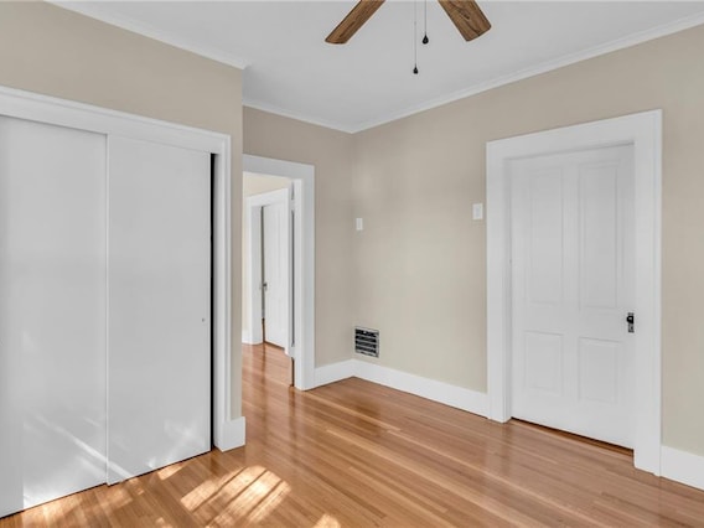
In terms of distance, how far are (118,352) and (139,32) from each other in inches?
76.8

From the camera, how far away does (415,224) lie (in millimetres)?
4116

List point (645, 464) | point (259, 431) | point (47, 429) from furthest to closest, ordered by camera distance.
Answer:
point (259, 431), point (645, 464), point (47, 429)

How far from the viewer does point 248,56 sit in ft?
9.60

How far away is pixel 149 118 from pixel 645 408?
11.9 ft

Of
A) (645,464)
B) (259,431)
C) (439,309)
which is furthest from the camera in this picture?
(439,309)

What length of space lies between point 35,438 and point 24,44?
2.10m

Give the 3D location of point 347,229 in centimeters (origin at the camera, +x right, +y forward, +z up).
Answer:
(-5, 470, 38)

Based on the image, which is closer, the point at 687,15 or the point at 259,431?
the point at 687,15

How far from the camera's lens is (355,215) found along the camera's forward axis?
15.5 ft

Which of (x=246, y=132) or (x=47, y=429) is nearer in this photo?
(x=47, y=429)

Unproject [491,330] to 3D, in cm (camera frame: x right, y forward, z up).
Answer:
(115, 352, -55)

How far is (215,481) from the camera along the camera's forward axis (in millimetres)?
2543

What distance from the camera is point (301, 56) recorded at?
116 inches

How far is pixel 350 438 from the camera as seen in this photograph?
3.17 m

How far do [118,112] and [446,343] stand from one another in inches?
123

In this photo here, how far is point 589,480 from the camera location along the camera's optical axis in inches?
103

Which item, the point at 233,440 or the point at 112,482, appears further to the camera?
the point at 233,440

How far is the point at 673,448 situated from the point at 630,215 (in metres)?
1.49

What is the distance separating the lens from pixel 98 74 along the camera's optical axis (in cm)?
239

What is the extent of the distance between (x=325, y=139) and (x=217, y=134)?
5.57 ft

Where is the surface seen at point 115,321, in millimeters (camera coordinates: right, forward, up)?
(-1417, 2486, -345)

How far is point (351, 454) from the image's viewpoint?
292 cm
